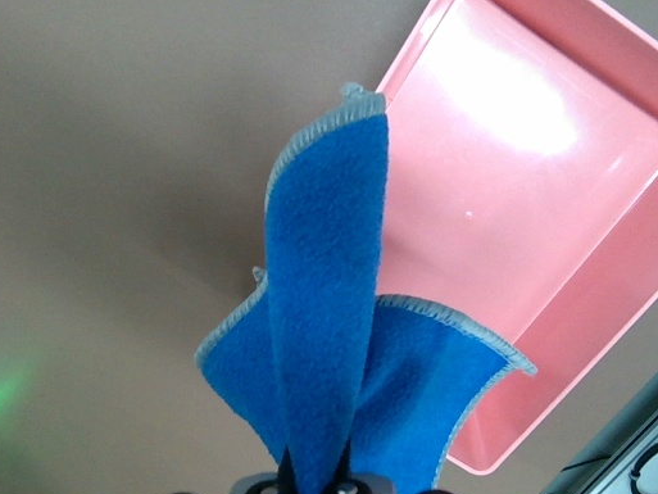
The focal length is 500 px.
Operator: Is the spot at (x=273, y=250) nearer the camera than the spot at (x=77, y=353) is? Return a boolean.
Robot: True
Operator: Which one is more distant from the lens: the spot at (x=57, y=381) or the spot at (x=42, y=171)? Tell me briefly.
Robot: Farther: the spot at (x=57, y=381)
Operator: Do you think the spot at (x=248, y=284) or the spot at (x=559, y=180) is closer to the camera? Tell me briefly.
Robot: The spot at (x=559, y=180), by the look of it.
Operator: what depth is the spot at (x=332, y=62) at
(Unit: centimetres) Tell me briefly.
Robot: Depth: 41.2cm.
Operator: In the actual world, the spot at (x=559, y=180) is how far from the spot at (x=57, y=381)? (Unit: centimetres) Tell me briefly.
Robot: It's about 55.2cm.
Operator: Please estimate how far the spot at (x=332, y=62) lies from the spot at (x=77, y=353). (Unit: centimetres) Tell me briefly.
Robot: Around 39.8cm.
